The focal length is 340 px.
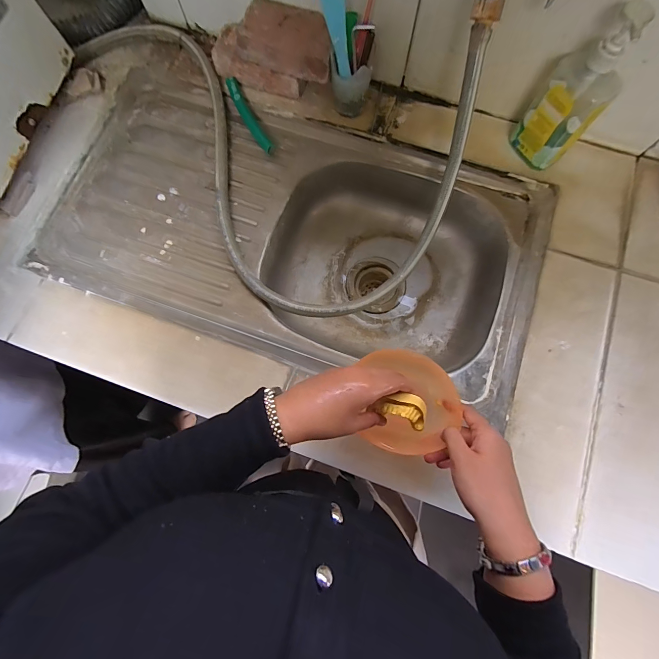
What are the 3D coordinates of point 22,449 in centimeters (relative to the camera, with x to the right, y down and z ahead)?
(-48.4, 18.9, 52.9)

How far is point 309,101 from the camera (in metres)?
0.569

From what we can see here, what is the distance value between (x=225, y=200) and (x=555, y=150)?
0.492 meters

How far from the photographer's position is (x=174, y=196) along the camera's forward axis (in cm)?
52.5

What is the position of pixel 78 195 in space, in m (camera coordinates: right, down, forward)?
(-0.398, -0.213, 0.531)

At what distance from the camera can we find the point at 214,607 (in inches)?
6.47

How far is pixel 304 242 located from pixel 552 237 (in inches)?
15.63

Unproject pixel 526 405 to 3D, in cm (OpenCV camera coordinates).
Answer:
(25.9, 10.0, 44.0)

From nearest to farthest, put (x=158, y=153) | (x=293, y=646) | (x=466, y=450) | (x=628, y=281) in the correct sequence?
(x=293, y=646)
(x=466, y=450)
(x=628, y=281)
(x=158, y=153)

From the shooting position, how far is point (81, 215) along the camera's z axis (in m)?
0.522

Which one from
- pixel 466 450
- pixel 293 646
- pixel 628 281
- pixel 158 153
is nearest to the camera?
pixel 293 646

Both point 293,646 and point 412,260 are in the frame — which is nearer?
point 293,646

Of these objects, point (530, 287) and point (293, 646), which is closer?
point (293, 646)

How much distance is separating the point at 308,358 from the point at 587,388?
1.236 ft

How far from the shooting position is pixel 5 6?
43.5 cm

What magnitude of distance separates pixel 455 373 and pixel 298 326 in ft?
0.849

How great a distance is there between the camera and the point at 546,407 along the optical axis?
17.32 inches

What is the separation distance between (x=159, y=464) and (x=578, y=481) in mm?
482

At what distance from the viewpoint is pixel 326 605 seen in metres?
0.171

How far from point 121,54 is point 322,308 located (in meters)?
0.574

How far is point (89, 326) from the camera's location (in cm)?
46.6

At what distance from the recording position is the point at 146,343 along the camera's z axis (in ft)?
1.498

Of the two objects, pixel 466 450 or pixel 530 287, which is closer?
pixel 466 450
